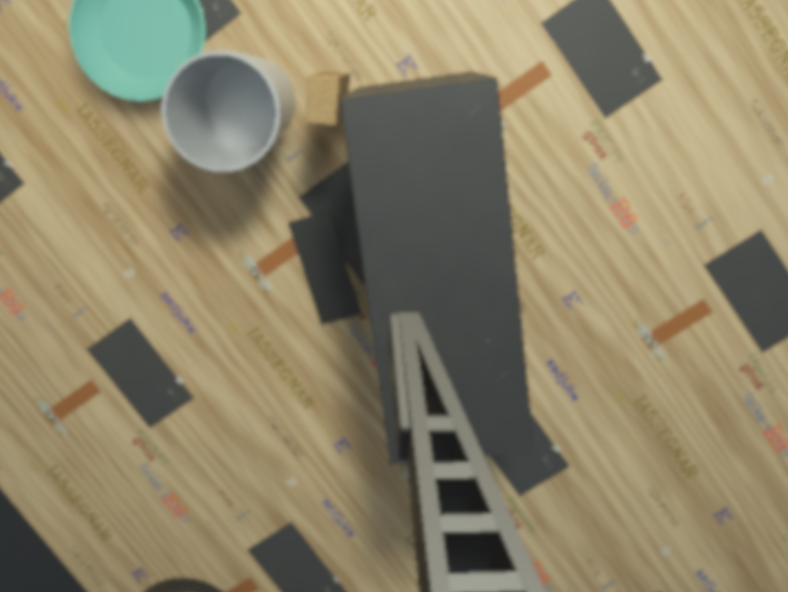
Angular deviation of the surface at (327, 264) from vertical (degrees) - 90 degrees
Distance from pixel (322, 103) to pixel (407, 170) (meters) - 0.072 m
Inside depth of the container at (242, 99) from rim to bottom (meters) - 0.080 m
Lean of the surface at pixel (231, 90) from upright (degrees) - 90 degrees
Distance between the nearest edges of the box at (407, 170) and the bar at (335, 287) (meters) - 0.018 m
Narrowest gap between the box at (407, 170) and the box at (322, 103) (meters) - 0.005 m
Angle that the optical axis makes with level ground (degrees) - 73 degrees
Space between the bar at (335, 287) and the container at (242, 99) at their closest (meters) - 0.052 m
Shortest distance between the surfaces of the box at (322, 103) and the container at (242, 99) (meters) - 0.014 m
